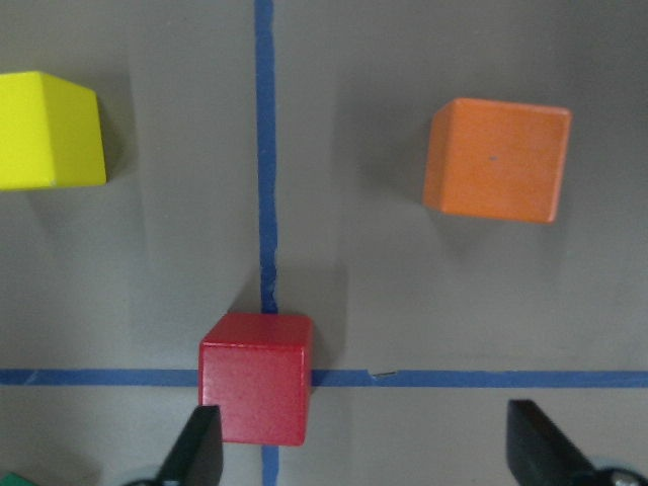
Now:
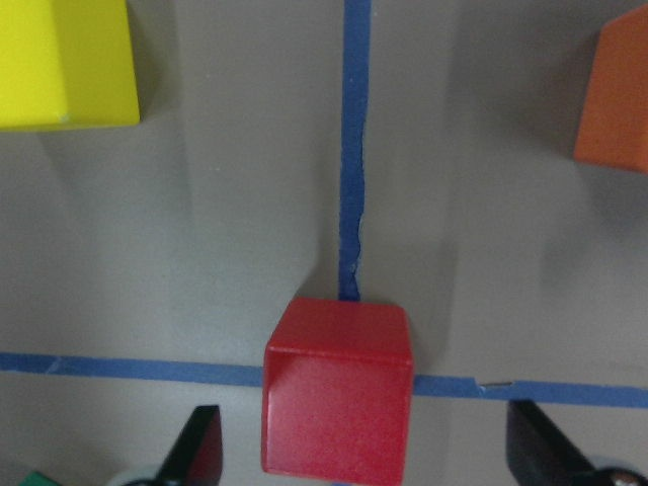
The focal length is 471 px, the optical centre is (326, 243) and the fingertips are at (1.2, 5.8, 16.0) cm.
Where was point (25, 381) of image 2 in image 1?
[6, 392]
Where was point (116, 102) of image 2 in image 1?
[89, 169]
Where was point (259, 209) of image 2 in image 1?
[198, 245]
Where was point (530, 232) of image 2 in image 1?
[397, 257]
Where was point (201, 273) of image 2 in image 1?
[154, 297]
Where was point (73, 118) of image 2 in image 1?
[58, 183]
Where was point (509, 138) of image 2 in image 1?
[377, 191]
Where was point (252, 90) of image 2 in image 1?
[191, 158]
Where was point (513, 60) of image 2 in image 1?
[376, 137]
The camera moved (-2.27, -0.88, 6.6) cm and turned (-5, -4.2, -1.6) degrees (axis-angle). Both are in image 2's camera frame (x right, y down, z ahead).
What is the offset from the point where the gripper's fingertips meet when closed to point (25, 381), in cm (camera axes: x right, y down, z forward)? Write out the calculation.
In image 1: (6, 392)
Lens distortion: small
Corrected for the turn = (6, 392) rotated by (5, 4.2, 1.6) degrees = (57, 334)
Parallax in y = 334 - 381 = -47 px
Pixels from centre = 334 - 243 = 91 px
Depth = (focal length * move down - pixels from centre * move ahead) / parallax = (471 * (-0.88) - 91 * 6.6) / (-47) = (-414.48 - 600.6) / (-47) = -1015.08 / (-47) = 21.6 cm
Right of the camera = (x - centre x) * depth / focal length = (25 - 326) * 21.6 / 471 = -13.8 cm
Down from the camera = (y - centre y) * depth / focal length = (381 - 243) * 21.6 / 471 = 6.3 cm
Offset = (right, down, depth) - fingertips = (-13.8, 6.3, 21.6) - (1.2, 5.8, 16.0) = (-15.0, 0.5, 5.6) cm
Is that point where the fingertips would close? no
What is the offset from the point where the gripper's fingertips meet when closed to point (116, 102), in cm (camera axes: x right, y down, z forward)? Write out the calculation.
In image 1: (89, 169)
Lens distortion: small
Corrected for the turn = (89, 169) rotated by (5, 4.2, 1.6) degrees = (130, 123)
Parallax in y = 123 - 102 = 21 px
Pixels from centre = 123 - 243 = -120 px
Depth = (focal length * move down - pixels from centre * move ahead) / parallax = (471 * (-0.88) - (-120) * 6.6) / 21 = (-414.48 - (-792)) / 21 = 377.52 / 21 = 18.0 cm
Right of the camera = (x - centre x) * depth / focal length = (116 - 326) * 18.0 / 471 = -8.0 cm
Down from the camera = (y - centre y) * depth / focal length = (102 - 243) * 18.0 / 471 = -5.4 cm
Offset = (right, down, depth) - fingertips = (-8.0, -5.4, 18.0) - (1.2, 5.8, 16.0) = (-9.2, -11.2, 2.0) cm
Is that point where the fingertips would close? no
